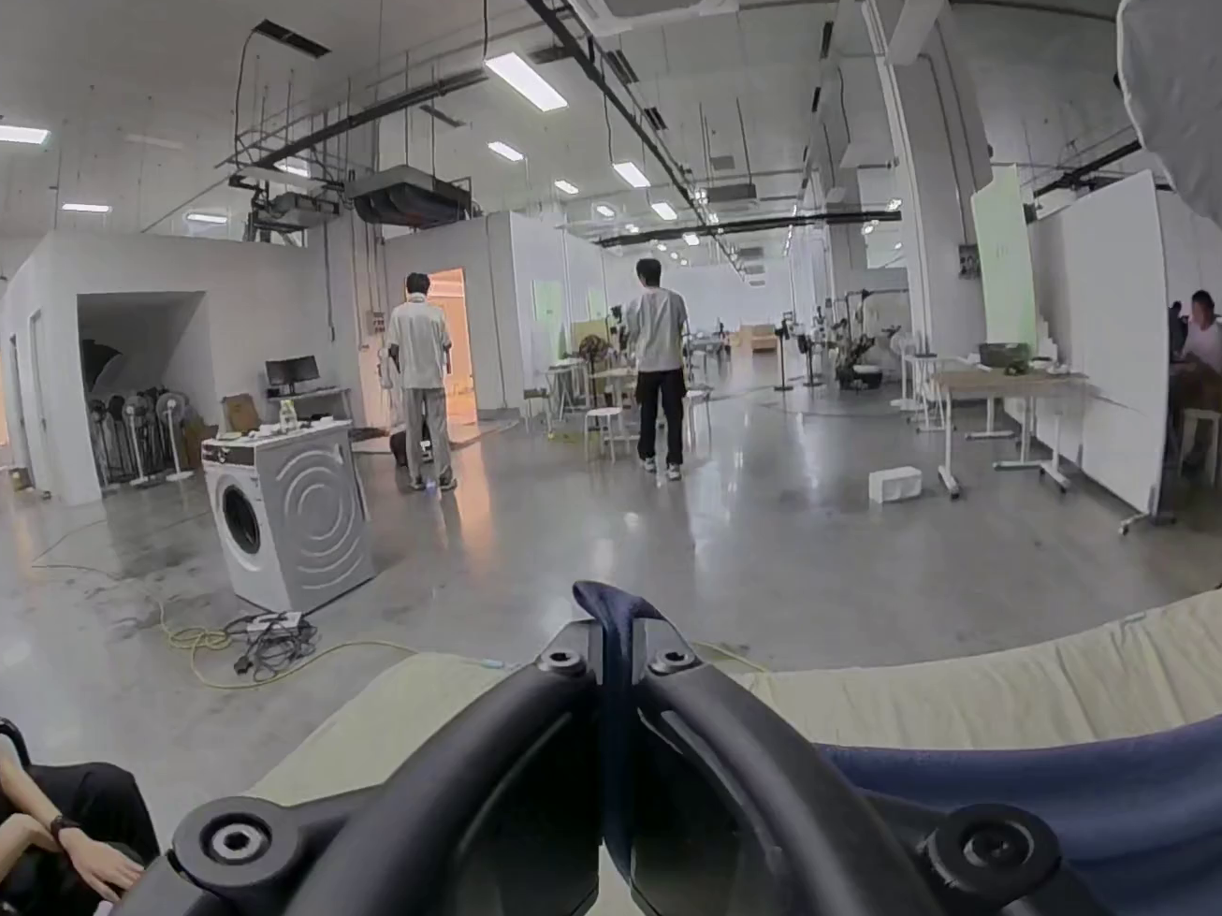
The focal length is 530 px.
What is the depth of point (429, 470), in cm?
438.5
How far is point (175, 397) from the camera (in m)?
5.285
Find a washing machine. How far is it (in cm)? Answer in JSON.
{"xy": [294, 534], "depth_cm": 206.7}
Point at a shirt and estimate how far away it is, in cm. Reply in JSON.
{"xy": [656, 319], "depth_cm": 403.8}
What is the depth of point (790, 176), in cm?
728.7
